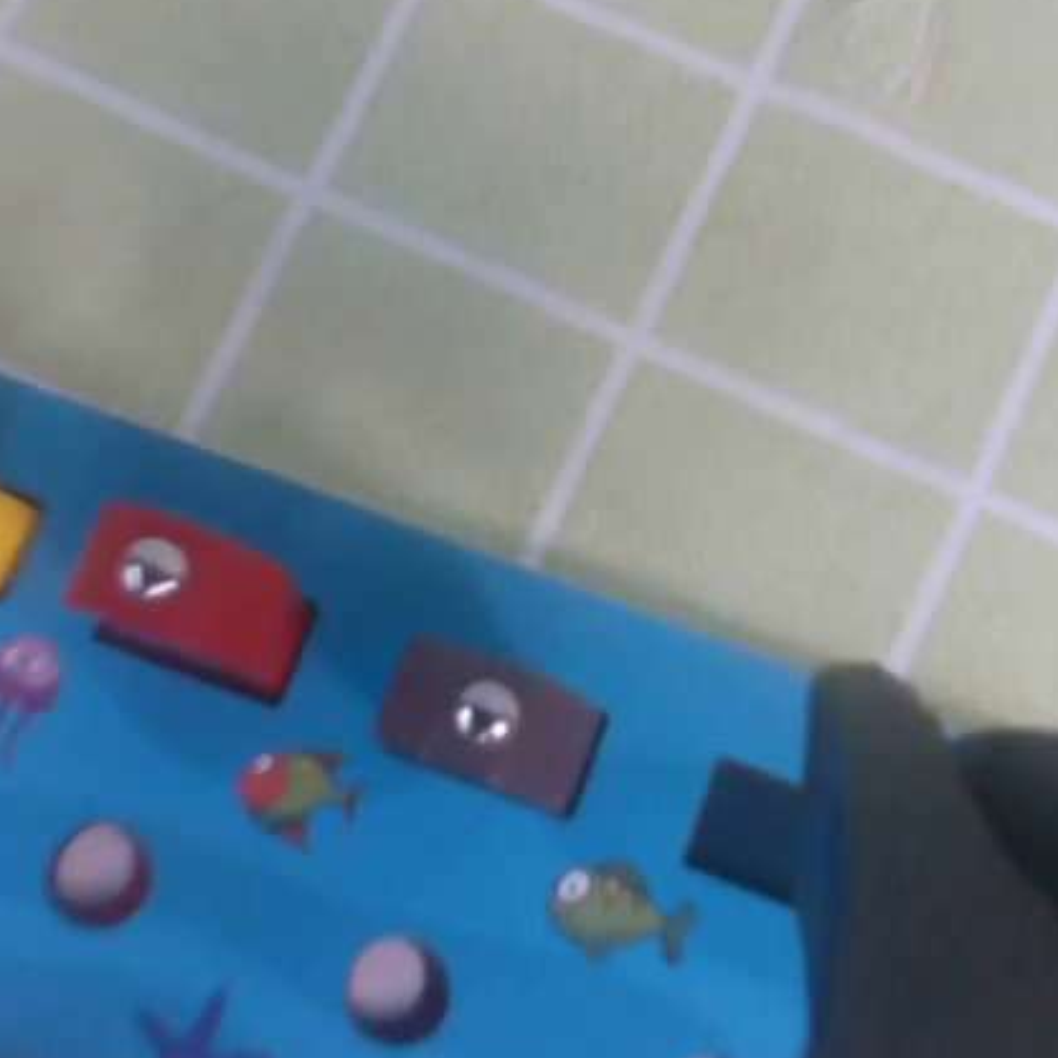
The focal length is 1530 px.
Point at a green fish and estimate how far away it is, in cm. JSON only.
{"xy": [602, 907], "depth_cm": 19.1}
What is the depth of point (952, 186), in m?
0.213
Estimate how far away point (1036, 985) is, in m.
0.071
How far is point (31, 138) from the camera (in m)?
0.218
